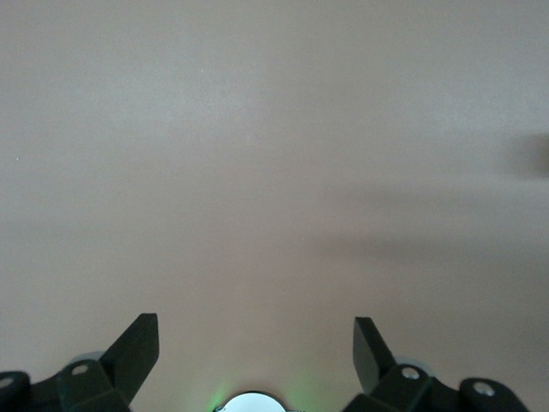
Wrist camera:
camera range to the spot at x=256, y=255:
62.8 centimeters
the spot at x=295, y=22 distance from viewpoint:
54.3 centimeters
distance camera to the spot at x=262, y=81:
56.3 centimeters
the spot at x=262, y=81 to the spot at x=295, y=22 straight line:
10.6 centimeters
the spot at x=463, y=341 depth (from camera):
65.2 centimeters
depth reading for the spot at x=304, y=197:
60.5 centimeters
estimated depth of the spot at x=12, y=154:
60.3 centimeters
depth reading for the spot at x=8, y=130:
59.5 centimeters
